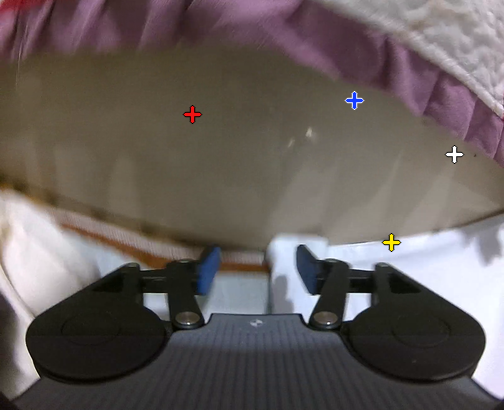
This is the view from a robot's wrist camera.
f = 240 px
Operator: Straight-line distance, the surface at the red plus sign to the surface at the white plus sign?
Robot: 26.6 cm.
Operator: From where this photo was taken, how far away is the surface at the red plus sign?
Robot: 15.3 cm.
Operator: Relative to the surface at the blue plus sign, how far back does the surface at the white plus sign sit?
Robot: 3.5 cm.
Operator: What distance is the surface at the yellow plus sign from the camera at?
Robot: 24.0 cm.
